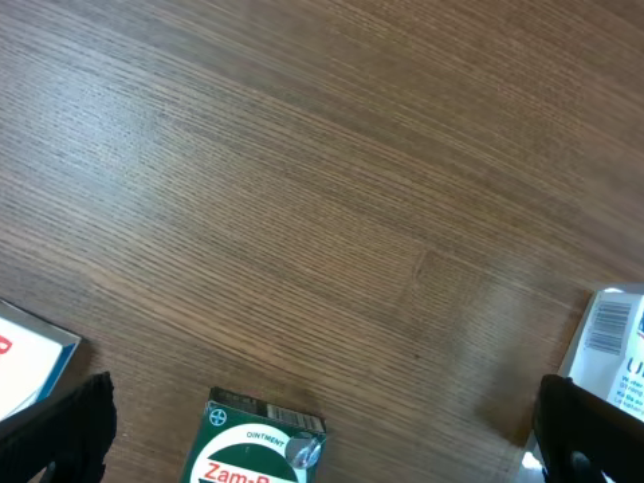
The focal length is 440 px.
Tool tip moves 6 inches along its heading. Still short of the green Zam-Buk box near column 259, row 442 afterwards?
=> no
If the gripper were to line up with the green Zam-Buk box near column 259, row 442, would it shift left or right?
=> left
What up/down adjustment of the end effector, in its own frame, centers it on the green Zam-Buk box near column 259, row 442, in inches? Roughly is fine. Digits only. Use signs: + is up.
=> -4
